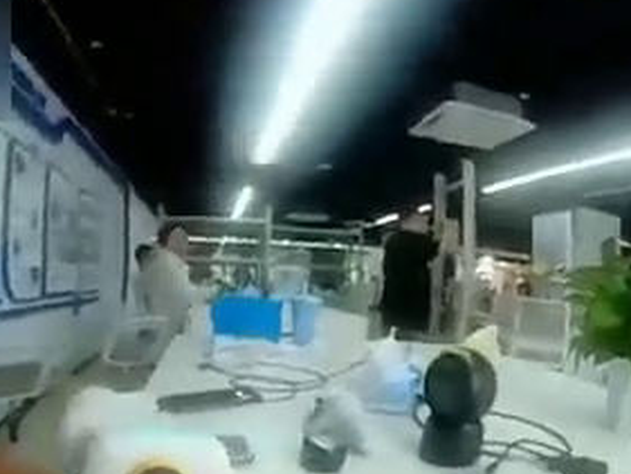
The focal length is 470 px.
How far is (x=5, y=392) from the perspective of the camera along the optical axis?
1.467 meters

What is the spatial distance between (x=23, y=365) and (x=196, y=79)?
2984 millimetres

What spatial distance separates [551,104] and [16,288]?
14.343 feet

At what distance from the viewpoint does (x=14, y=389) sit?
1498 millimetres

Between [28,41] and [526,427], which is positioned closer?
[526,427]

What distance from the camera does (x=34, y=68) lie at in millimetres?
2799

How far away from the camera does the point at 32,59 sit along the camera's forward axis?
9.080 ft

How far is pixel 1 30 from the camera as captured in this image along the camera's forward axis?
7.271 feet

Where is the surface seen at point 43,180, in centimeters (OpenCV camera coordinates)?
(-192.8, -50.4, 306.7)

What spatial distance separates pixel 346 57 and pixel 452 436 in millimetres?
3435

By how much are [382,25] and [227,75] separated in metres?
1.409

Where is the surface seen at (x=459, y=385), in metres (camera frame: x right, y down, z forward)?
(0.177, 0.164, 0.530)

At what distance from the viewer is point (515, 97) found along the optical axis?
3.749 m

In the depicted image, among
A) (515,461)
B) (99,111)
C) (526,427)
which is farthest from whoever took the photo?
(99,111)

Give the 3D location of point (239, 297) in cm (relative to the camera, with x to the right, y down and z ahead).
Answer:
(-23.2, 18.5, 142.2)

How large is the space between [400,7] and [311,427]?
2.938 m

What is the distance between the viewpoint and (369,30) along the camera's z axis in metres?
3.147

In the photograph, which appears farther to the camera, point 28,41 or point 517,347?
point 517,347

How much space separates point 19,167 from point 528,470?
3.104 meters

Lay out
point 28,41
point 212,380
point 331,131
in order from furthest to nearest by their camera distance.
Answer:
point 331,131 → point 28,41 → point 212,380

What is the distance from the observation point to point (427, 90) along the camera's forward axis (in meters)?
3.917

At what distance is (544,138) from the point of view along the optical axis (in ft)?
13.940
